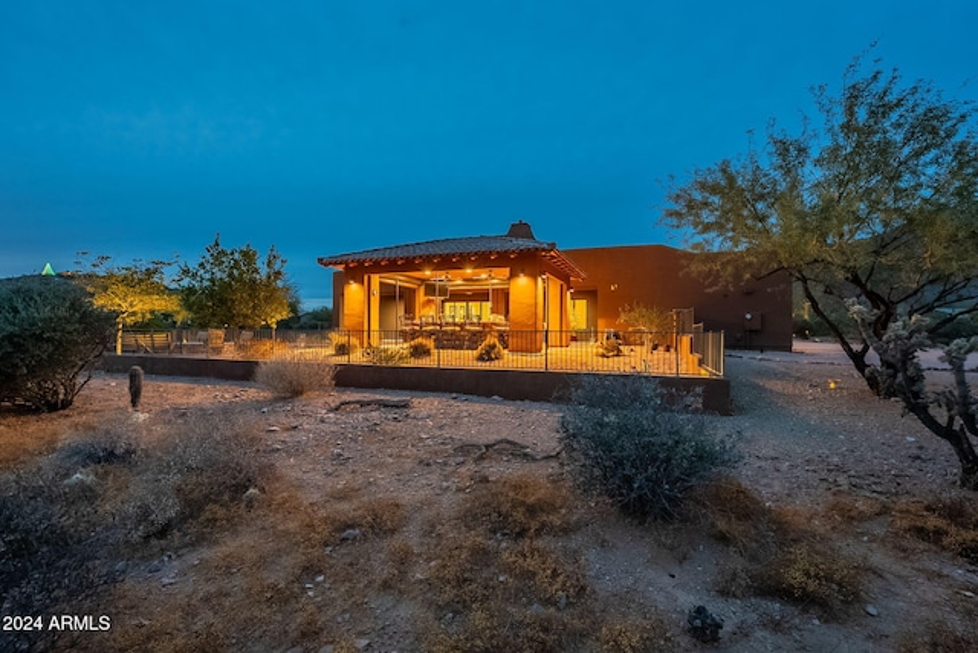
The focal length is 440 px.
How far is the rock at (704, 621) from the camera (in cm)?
237.1
